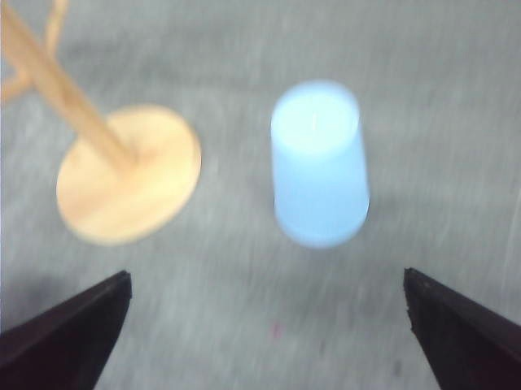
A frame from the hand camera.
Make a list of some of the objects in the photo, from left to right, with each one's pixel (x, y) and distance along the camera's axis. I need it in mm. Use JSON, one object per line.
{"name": "wooden mug rack", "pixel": [126, 174], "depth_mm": 364}
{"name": "blue cup", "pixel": [321, 193], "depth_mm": 257}

